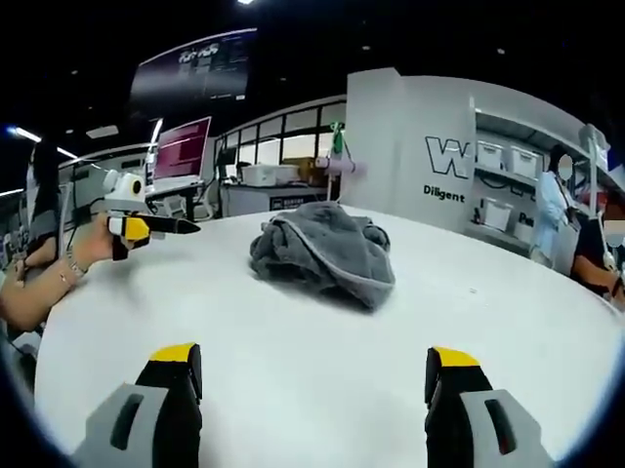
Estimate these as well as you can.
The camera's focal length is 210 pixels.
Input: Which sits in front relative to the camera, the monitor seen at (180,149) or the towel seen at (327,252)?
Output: towel
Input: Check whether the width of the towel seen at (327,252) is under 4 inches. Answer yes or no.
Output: no
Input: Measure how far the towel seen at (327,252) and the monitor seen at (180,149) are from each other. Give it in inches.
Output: 29.9
